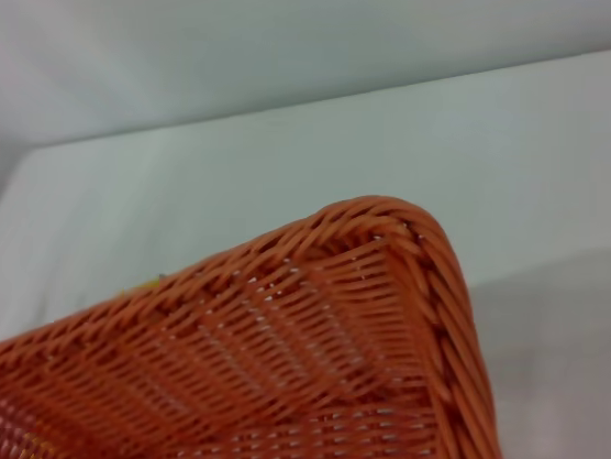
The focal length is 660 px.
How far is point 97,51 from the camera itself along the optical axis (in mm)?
587

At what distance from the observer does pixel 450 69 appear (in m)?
0.480

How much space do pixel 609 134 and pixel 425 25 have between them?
0.464 feet

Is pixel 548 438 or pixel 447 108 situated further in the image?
pixel 447 108

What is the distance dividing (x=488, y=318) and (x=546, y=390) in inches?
2.03

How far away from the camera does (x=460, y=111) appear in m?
0.454

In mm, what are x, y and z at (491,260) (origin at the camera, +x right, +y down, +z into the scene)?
(105, 17, 375)

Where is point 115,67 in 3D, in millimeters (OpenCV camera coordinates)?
(-171, -146, 606)

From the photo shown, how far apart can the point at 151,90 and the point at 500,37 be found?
329mm

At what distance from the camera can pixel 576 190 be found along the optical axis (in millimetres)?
368

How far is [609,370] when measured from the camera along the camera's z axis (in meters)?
0.304

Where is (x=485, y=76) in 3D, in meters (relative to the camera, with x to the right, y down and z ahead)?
(0.123, -0.105, 0.459)

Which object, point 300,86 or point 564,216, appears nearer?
point 564,216

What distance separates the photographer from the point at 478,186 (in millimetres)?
410

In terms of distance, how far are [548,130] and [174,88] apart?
1.135 feet

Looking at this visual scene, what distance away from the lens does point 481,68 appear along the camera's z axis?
469 millimetres

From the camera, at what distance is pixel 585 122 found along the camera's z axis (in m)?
0.388

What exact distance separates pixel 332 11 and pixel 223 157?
18.8 cm

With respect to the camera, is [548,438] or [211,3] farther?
[211,3]

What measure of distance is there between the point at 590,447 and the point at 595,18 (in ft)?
0.825

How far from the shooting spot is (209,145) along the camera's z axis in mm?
622
